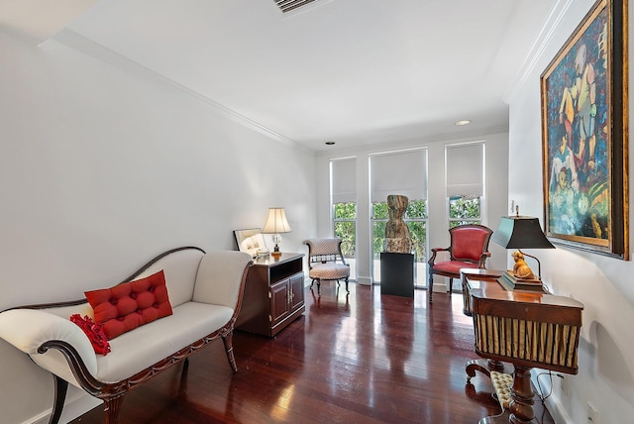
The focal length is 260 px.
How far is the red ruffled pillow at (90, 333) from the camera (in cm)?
151.4
